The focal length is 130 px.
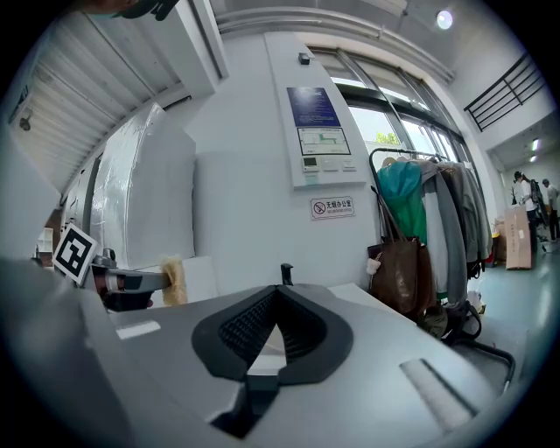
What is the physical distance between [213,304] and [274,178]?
711 millimetres

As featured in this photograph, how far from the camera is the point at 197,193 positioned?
2.307ft

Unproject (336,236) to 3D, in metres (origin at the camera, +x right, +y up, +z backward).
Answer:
(0.305, -0.091, -0.680)

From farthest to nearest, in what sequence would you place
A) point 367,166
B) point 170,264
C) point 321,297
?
1. point 367,166
2. point 170,264
3. point 321,297

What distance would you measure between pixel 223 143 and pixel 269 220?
0.60 meters

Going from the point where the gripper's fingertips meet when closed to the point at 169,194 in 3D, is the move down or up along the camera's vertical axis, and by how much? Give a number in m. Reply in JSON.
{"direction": "up", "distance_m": 0.162}

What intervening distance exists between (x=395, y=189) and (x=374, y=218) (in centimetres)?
21.9

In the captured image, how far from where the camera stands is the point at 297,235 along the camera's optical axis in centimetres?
68.3

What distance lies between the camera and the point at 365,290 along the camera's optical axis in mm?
630

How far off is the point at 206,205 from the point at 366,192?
927 mm

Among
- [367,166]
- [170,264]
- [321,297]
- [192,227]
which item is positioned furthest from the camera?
[367,166]

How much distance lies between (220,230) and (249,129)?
0.67m

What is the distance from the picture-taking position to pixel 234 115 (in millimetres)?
787

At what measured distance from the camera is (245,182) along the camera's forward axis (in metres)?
0.72

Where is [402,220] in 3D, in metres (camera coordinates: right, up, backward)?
(0.703, -0.007, -0.598)

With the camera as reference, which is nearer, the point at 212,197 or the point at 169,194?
the point at 169,194

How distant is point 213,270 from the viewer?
65.2 cm

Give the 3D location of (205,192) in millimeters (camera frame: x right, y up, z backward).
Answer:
(-435, 156, -705)

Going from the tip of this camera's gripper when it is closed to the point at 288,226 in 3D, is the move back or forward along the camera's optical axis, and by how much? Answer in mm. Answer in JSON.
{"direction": "forward", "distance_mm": 583}

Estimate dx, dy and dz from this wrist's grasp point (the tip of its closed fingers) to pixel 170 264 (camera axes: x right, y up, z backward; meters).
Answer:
(-0.175, -0.022, -0.071)

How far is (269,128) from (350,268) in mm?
983

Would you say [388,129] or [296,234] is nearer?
[296,234]

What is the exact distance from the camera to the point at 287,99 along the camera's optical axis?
77.2 centimetres

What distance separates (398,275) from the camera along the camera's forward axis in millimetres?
400

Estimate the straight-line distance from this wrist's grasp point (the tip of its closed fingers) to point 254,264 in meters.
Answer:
0.59

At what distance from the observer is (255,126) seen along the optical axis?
2.526 feet
